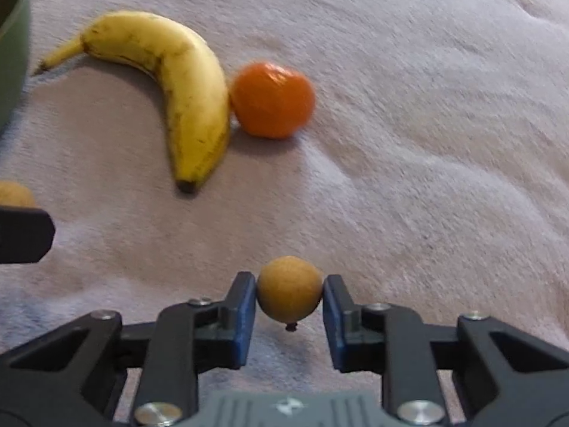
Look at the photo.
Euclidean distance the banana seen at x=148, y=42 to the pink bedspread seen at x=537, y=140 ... 10.4in.
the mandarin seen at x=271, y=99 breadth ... 1.8in.
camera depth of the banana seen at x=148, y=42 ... 10.0in.
